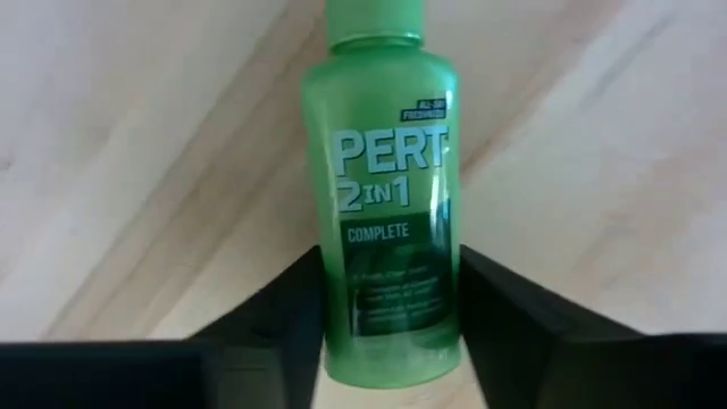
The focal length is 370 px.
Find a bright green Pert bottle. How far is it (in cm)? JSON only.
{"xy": [379, 92], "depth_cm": 7.6}
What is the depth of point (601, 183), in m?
0.108
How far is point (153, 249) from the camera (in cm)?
10.8
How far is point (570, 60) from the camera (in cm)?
10.0
